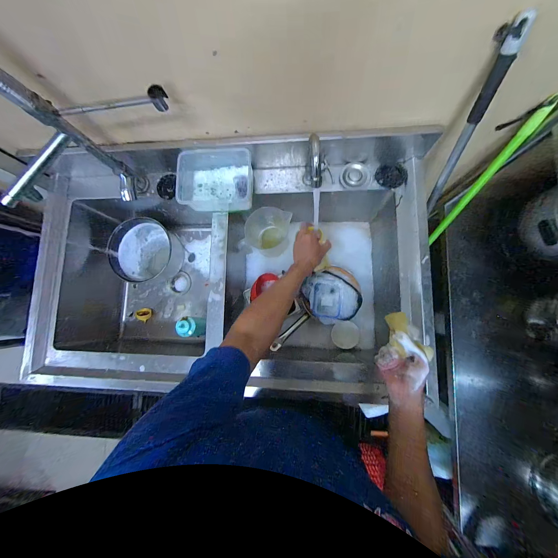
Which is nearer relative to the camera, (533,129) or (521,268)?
(533,129)

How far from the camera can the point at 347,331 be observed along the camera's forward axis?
87.5 centimetres

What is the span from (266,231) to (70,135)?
0.606 meters

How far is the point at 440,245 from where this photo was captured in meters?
0.882

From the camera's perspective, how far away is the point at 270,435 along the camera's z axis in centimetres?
54.6

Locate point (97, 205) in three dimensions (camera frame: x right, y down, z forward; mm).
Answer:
(-727, -294, 939)

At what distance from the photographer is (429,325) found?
1.990ft

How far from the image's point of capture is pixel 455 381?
83.9 centimetres

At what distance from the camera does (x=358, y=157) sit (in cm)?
69.2

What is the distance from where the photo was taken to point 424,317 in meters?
0.613

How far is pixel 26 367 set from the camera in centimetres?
72.9

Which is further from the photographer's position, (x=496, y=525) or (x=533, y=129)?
(x=496, y=525)

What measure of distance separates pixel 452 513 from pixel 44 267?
1.610 metres

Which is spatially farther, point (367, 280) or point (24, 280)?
point (24, 280)

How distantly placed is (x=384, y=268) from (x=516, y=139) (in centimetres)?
43.6

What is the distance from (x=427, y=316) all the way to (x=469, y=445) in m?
0.632

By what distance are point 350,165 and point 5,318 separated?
5.750 feet

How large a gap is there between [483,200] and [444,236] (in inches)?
5.90

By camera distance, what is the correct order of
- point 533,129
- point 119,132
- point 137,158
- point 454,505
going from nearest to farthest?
1. point 533,129
2. point 119,132
3. point 137,158
4. point 454,505

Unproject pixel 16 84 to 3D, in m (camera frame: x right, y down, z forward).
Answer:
(-0.499, -0.368, 0.446)

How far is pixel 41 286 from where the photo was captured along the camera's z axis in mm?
764

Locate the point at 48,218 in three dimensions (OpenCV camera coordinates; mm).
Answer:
(-833, -220, 851)

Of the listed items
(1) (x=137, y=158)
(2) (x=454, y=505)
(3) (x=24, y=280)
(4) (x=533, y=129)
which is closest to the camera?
(4) (x=533, y=129)
